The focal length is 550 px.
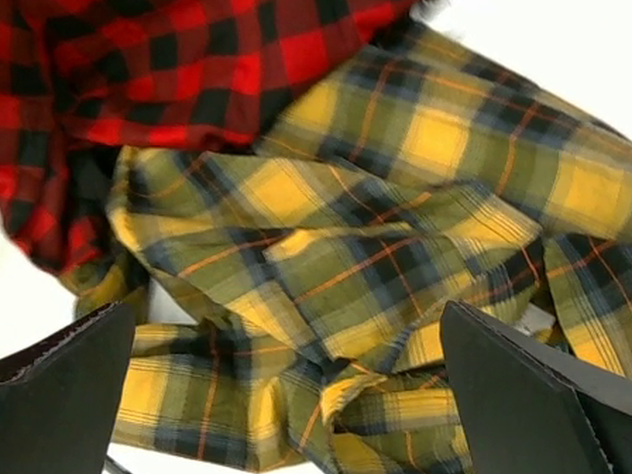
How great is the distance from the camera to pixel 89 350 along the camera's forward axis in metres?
0.117

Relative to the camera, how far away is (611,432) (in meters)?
0.073

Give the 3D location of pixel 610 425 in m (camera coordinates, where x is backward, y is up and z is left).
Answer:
(-0.073, -0.025, -0.039)

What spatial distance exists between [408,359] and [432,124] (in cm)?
23.3

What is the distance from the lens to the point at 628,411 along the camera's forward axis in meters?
0.076

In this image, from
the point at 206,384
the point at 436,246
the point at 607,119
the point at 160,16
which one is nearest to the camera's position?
the point at 436,246

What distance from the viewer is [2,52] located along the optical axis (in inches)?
20.04

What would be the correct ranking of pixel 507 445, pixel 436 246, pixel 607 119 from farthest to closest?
pixel 607 119, pixel 436 246, pixel 507 445

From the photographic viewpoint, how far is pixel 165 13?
573 mm

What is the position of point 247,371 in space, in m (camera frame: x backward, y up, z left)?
(-0.483, -0.118, 0.060)

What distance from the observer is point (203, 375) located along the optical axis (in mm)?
458

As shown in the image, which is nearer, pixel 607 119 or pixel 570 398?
pixel 570 398

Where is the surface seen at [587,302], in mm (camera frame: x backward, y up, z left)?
(-373, -44, -180)

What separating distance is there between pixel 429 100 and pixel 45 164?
37.9cm

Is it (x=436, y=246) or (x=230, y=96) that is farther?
(x=230, y=96)

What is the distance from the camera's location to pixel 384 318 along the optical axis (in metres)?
0.408

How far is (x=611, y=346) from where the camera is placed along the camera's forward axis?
1.172 ft

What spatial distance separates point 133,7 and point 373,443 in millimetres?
476

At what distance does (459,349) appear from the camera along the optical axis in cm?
13.7

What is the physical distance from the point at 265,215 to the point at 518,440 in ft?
1.281

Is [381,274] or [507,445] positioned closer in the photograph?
[507,445]

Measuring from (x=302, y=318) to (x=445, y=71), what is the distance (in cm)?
24.8

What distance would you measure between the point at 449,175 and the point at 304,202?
0.418 feet
